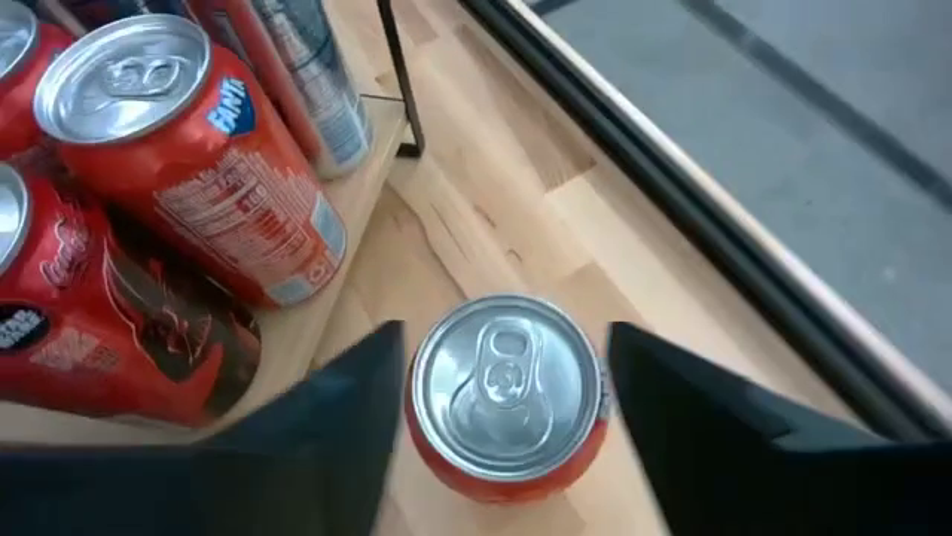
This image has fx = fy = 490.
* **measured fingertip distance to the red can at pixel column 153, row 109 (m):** 0.126
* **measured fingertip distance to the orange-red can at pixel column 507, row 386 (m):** 0.035
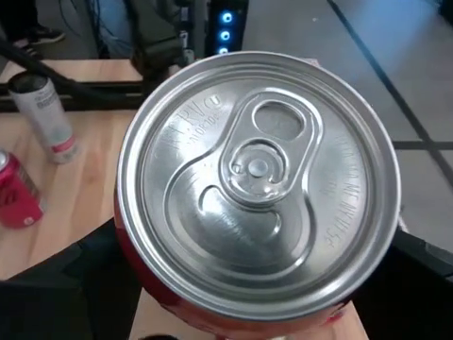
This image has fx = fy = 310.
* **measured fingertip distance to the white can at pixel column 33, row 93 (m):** 0.439
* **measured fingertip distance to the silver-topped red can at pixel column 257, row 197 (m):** 0.049
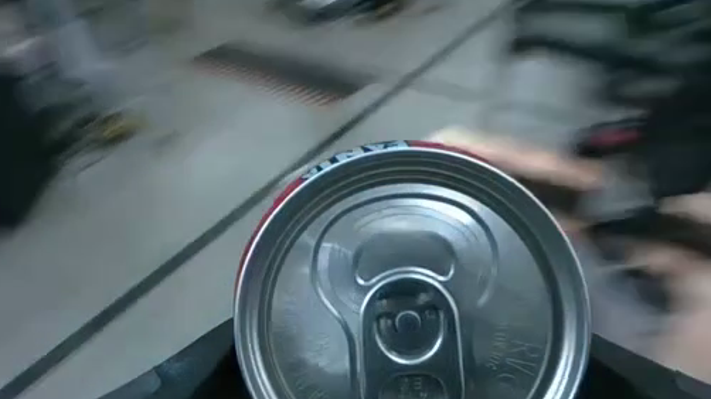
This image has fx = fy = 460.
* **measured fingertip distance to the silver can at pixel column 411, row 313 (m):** 0.041
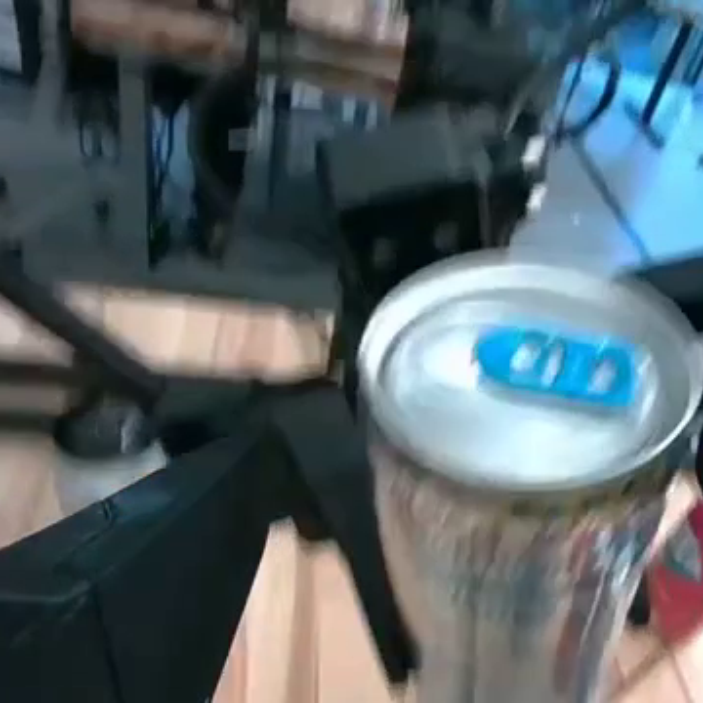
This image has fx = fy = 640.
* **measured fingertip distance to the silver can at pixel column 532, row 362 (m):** 0.023
